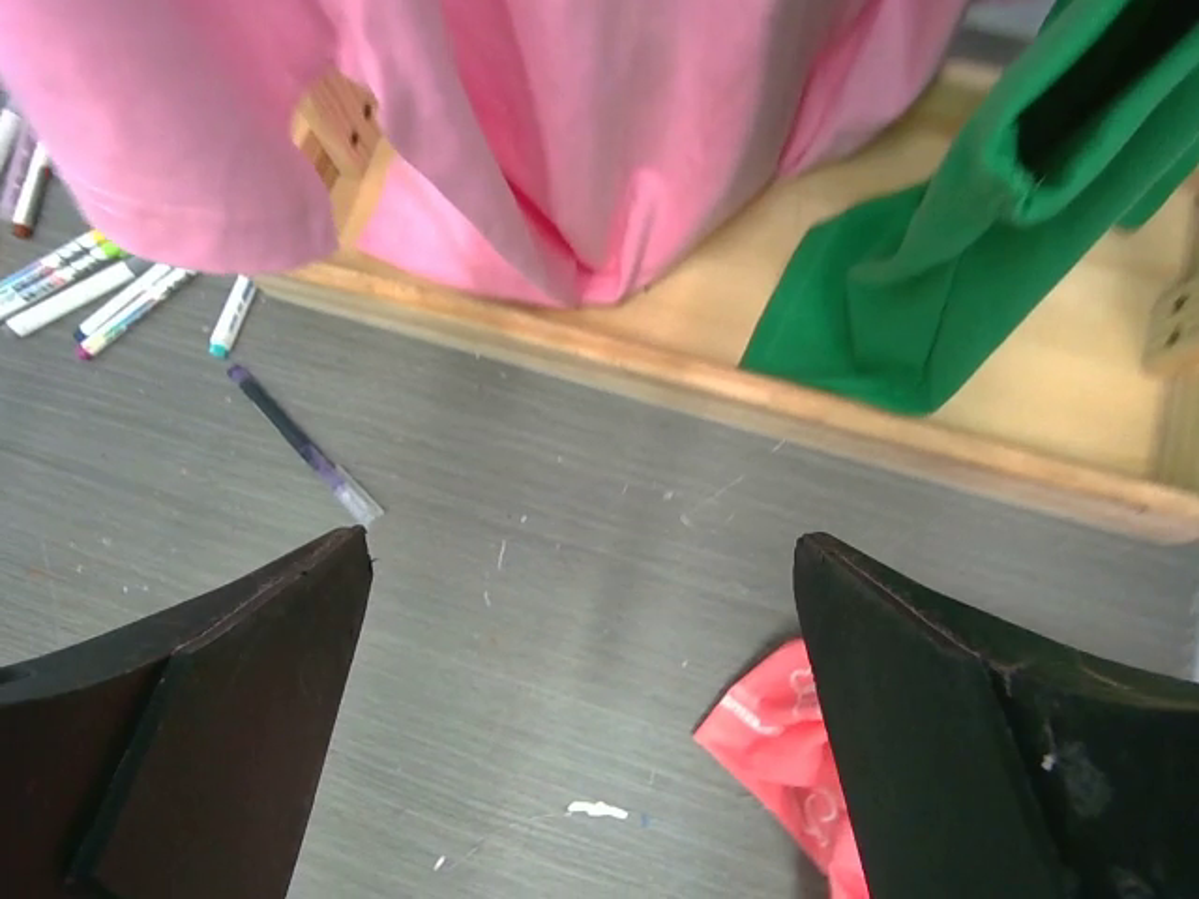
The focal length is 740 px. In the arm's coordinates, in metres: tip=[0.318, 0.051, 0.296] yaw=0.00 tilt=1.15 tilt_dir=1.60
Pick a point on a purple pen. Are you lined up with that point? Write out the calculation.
Purple pen: at (356, 501)
Spot straight below the gripper: (614, 623)
Offset right in the picture: about -0.155 m
Offset up in the picture: about 0.073 m
Picture right, in the arm's axes = (cos(yaw), sin(yaw)) = (cos(0.00), sin(0.00)) = (1.000, 0.000)
Picture up, in the arm's axes = (-sin(yaw), cos(yaw)) = (0.000, 1.000)
Move = offset right * picture right + offset up * picture up = -0.155 * (1.000, 0.000) + 0.073 * (0.000, 1.000) = (-0.155, 0.073) m
Target = tip + move = (0.318, 0.051) + (-0.155, 0.073) = (0.163, 0.124) m
Distance to move = sqrt((-0.155)^2 + 0.073^2) = 0.171 m
Lined up (within 0.02 m)? 0.171 >= 0.02, so no
